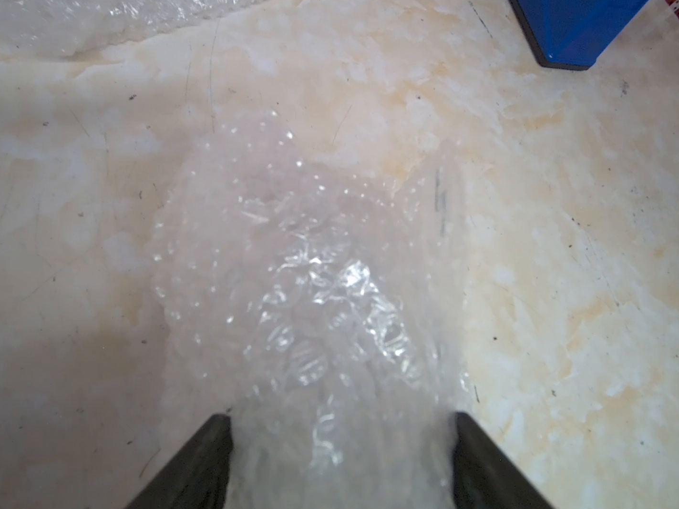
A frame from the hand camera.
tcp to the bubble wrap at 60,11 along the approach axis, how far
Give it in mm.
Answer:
98
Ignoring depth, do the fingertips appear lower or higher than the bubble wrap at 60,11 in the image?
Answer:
lower
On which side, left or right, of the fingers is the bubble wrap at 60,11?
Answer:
left
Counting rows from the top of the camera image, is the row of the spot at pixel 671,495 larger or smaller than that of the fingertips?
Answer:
larger
